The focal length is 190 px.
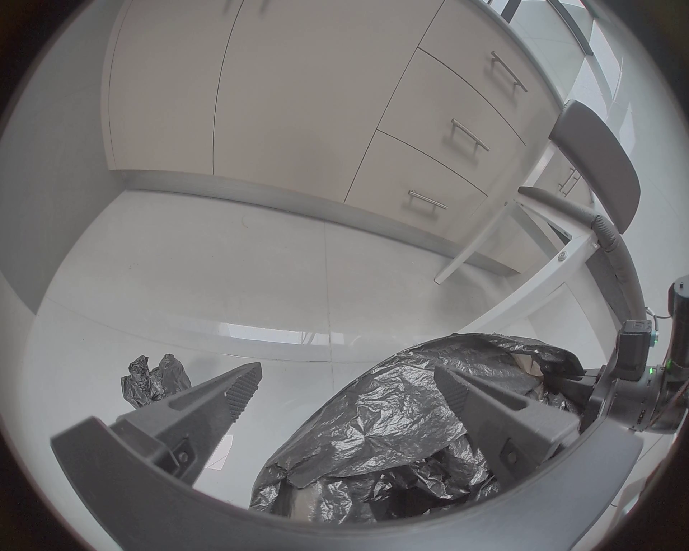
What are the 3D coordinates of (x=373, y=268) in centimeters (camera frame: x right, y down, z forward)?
(9.1, -2.3, 56.7)

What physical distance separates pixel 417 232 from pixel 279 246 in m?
0.52

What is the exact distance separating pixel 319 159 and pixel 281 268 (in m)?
0.29

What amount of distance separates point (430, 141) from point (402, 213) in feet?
0.77

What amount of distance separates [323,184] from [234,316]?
1.289ft

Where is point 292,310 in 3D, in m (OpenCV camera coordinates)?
(-0.110, 0.074, 0.385)

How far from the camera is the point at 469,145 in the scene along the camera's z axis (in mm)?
383

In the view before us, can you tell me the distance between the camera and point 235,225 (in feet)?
1.54

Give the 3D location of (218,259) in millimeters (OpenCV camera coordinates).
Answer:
(-297, -38, 386)

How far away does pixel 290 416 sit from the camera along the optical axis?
258 mm

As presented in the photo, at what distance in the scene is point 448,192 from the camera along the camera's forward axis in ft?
1.66

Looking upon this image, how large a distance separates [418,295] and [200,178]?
0.78 meters

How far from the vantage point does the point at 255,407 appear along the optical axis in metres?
0.25

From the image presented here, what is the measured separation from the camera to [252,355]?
29.7 centimetres

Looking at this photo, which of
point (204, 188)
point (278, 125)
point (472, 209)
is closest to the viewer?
point (278, 125)

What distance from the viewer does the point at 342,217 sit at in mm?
628

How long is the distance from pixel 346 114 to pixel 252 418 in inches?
24.42

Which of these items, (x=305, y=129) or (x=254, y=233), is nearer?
(x=305, y=129)

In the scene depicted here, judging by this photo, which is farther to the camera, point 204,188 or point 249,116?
point 204,188

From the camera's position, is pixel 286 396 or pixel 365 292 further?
pixel 365 292

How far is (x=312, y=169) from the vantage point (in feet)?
1.43

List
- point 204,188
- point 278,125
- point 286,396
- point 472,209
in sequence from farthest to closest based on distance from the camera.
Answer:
1. point 472,209
2. point 204,188
3. point 278,125
4. point 286,396

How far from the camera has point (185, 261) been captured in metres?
0.35
